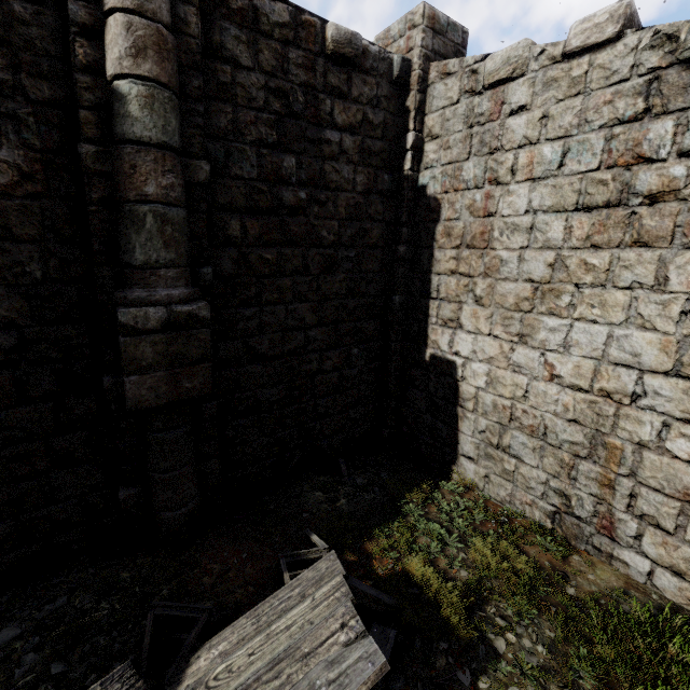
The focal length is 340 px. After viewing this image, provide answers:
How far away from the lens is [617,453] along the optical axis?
450 centimetres

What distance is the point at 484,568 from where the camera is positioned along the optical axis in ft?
14.7

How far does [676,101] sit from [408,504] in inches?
251

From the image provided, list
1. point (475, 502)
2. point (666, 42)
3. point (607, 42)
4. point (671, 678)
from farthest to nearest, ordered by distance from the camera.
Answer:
point (475, 502)
point (607, 42)
point (666, 42)
point (671, 678)

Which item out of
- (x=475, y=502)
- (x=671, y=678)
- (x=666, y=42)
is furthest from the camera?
(x=475, y=502)

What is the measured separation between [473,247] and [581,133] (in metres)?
1.96

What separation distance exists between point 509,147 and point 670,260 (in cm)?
270

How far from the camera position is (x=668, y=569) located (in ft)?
13.8

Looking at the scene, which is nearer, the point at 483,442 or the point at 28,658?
the point at 28,658

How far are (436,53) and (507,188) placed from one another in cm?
317

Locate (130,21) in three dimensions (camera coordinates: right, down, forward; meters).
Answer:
(-2.22, -3.36, 3.57)

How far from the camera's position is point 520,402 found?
5.47m

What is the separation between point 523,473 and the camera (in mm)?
5594

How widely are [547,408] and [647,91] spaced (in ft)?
13.2

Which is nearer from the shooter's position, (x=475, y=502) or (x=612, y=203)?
(x=612, y=203)

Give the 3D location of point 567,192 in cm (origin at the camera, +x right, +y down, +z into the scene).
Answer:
(300, -205, 464)

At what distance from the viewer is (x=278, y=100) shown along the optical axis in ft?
16.9

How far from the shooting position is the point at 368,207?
6480 mm

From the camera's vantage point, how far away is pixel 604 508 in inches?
185

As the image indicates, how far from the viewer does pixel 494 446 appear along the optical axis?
596 cm

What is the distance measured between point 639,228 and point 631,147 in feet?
3.14

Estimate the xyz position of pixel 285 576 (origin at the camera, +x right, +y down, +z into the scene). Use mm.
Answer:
(-673, 2603, 3883)

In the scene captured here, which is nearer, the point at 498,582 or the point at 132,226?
the point at 132,226
